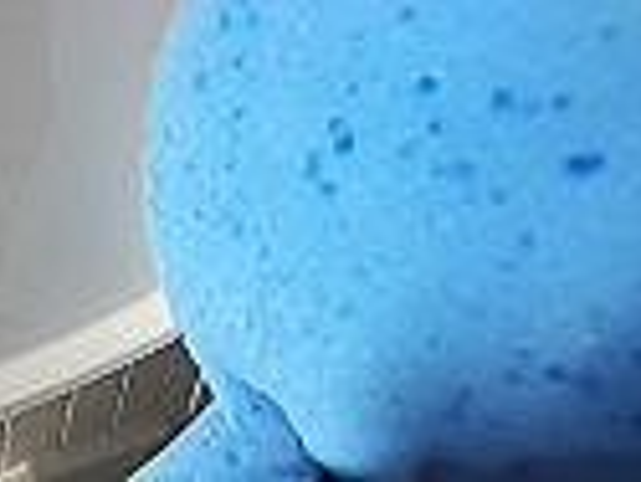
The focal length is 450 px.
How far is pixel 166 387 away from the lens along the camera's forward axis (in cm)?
79.8

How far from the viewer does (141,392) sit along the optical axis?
751 millimetres

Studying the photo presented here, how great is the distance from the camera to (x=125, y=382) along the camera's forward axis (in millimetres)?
701

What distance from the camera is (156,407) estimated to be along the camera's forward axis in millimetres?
809

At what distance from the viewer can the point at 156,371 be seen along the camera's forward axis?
2.446 ft

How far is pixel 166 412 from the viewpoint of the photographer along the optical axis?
0.846m

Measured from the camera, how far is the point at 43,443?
25.30 inches
